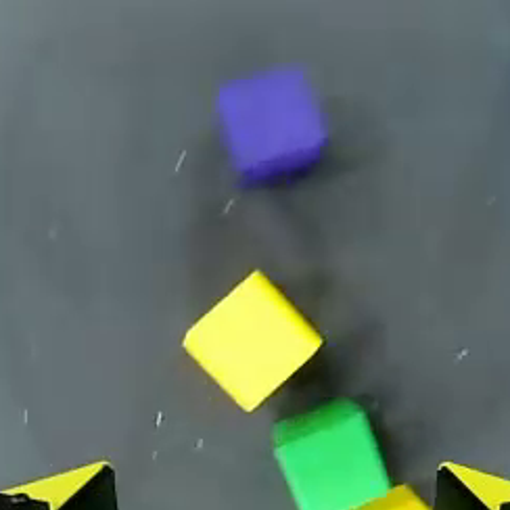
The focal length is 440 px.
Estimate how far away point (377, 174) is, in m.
0.163
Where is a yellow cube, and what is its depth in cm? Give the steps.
Position in the image: (251, 339)
Edges: (214, 379), (289, 303)
Size in the image = sqrt((289 - 214)^2 + (379 - 303)^2) = 107 px
Real size ≈ 3.1 cm
Depth = focal length * real size / size in the image = 440 * 3.1 / 107 = 12.7 cm
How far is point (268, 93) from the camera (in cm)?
12.9
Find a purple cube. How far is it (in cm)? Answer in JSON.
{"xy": [274, 136], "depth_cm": 12.9}
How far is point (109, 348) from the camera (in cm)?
15.4
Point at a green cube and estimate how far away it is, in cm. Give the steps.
Position in the image: (327, 450)
Edges: (287, 478), (376, 441)
Size in the image = sqrt((376 - 287)^2 + (478 - 441)^2) = 96 px
Real size ≈ 2.9 cm
Depth = focal length * real size / size in the image = 440 * 2.9 / 96 = 13.3 cm
